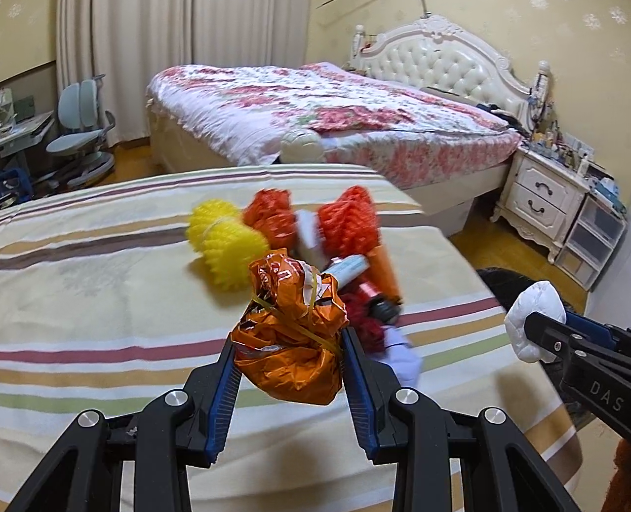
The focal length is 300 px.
pixel (69,326) compared to pixel (114,493), nearer: Pixel (114,493).
farthest of pixel (402,242) and pixel (508,112): Pixel (508,112).
distance camera to pixel (495,368): 20 cm.
distance camera to pixel (77,304): 20 cm.
direct distance pixel (350,472)–pixel (508,112): 227 cm.
